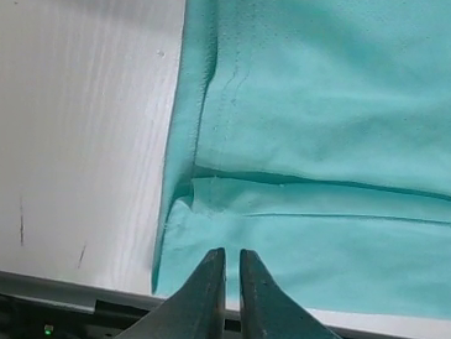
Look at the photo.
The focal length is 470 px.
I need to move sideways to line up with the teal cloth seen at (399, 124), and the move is 3 inches right.
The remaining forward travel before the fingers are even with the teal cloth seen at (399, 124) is 3 inches.
